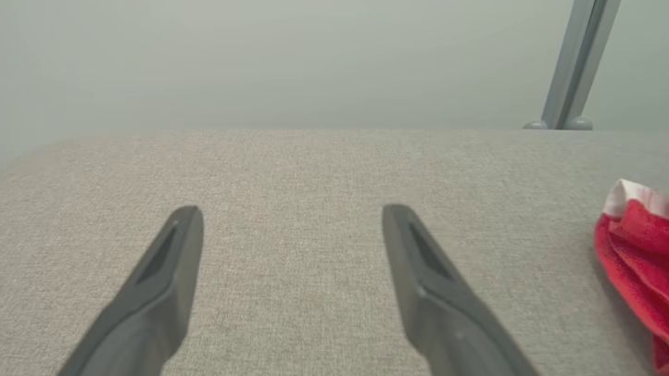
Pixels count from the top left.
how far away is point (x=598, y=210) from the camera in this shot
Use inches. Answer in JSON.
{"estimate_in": 11.8}
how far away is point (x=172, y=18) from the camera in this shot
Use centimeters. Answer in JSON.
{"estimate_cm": 62.9}
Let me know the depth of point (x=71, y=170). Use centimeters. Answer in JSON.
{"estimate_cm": 35.9}
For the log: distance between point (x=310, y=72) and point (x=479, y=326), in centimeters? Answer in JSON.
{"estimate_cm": 63.6}
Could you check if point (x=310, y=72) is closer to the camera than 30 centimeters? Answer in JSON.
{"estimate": false}
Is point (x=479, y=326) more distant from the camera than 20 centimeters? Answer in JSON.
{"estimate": false}
